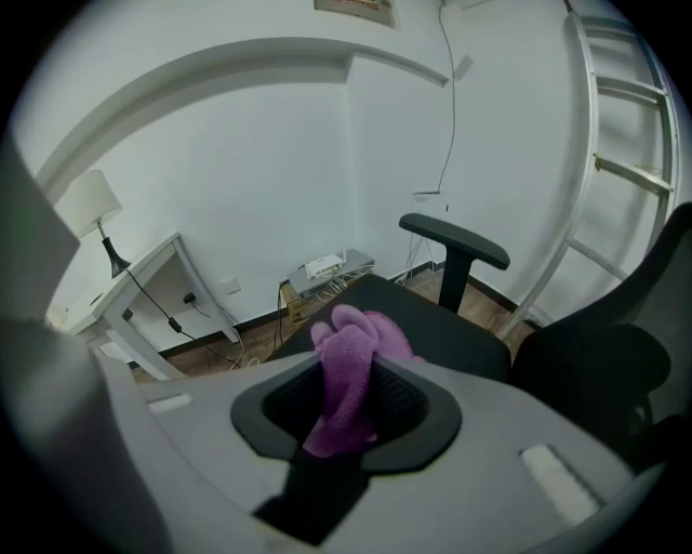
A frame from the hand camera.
The Euclidean distance from the chair seat at pixel x=443, y=334 to the point at x=460, y=358 measures 6.0 centimetres.
The distance between the lens and the chair seat at pixel x=443, y=334 is 30.9 centimetres.
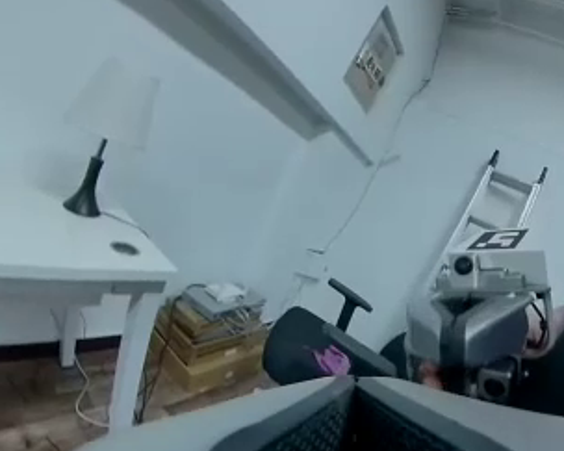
The Euclidean distance from the point at x=303, y=0 to the point at x=501, y=346 measures 131.7 centimetres.
The distance between the lens and the lamp at pixel x=108, y=128 is 58.1 centimetres.
